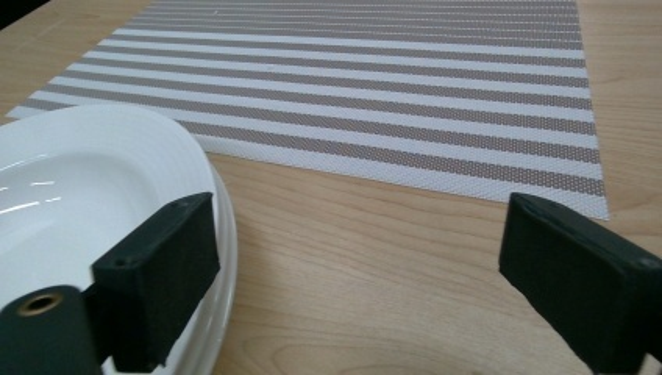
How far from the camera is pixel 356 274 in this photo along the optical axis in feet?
0.545

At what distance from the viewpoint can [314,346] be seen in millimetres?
149

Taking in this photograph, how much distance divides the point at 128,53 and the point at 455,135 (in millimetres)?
323

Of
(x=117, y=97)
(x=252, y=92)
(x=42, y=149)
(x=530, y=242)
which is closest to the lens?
(x=530, y=242)

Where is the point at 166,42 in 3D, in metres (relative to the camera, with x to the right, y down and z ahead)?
(-0.167, -0.146, 0.342)

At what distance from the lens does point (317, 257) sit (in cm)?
17.5

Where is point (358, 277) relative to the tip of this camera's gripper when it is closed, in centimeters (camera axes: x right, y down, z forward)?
(0.5, 3.7, 5.3)

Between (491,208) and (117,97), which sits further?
(117,97)

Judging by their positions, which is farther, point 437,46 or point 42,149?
point 437,46

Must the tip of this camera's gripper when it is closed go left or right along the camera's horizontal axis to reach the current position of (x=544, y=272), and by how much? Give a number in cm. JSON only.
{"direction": "right", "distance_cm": 4.0}

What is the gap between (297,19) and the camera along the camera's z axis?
33.4 cm

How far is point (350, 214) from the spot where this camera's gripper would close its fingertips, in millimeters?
76

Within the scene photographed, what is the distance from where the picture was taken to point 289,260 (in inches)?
6.92

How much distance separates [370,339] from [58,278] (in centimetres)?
15.5

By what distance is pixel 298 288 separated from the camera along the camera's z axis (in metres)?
0.166

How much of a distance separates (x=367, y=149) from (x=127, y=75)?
24.6 cm

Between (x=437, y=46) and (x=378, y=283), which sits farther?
(x=437, y=46)

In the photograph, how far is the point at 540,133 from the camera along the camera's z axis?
0.204 m

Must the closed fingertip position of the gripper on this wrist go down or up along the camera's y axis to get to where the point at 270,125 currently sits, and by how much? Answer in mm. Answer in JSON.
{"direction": "up", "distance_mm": 50}

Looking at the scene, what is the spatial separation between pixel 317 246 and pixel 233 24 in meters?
0.275

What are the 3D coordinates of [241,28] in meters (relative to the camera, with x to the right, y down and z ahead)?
(-0.089, -0.158, 0.337)

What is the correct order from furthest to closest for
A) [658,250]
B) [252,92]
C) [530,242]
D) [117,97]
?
[117,97] → [252,92] → [658,250] → [530,242]

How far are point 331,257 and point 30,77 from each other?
373mm

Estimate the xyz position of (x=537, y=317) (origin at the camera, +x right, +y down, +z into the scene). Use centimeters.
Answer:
(8.8, 5.6, 14.3)

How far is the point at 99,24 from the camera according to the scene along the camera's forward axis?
0.396 meters

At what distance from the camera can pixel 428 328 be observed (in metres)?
0.147

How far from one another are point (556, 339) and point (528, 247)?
8.6 cm
